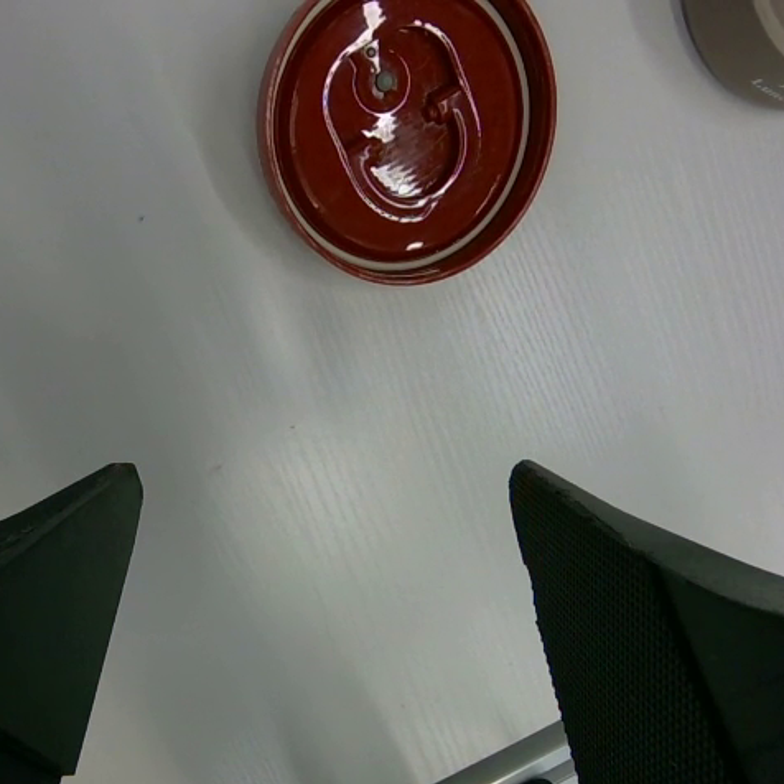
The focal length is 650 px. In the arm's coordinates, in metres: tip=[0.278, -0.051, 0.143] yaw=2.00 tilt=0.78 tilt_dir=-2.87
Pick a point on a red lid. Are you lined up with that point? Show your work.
Red lid: at (407, 111)
Spot straight below the gripper: (278, 410)
Gap right in the picture ≈ 0.050 m
Gap up in the picture ≈ 0.117 m
Picture right, in the arm's axes = (cos(yaw), sin(yaw)) = (cos(2.00), sin(2.00)) = (-0.416, 0.909)
Picture up, in the arm's axes = (-sin(yaw), cos(yaw)) = (-0.909, -0.416)
Move = gap right × picture right + gap up × picture up = 0.050 × (-0.416, 0.909) + 0.117 × (-0.909, -0.416) = (-0.127, -0.003) m
New position = tip + move = (0.278, -0.051) + (-0.127, -0.003) = (0.151, -0.054) m
Distance to move = √((-0.127)² + (-0.003)²) = 0.127 m
Lined up (within 0.02 m)? 0.127 ≥ 0.02, so no
